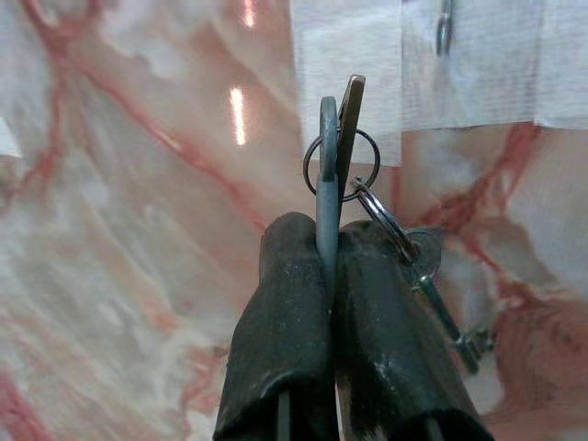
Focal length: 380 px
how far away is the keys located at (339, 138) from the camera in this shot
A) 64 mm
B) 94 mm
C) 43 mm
B

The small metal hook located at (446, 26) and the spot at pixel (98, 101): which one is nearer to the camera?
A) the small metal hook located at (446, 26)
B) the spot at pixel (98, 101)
A

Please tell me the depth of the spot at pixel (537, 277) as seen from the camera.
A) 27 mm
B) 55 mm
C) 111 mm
C

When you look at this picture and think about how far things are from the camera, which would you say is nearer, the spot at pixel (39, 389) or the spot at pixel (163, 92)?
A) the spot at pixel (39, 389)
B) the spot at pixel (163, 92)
B

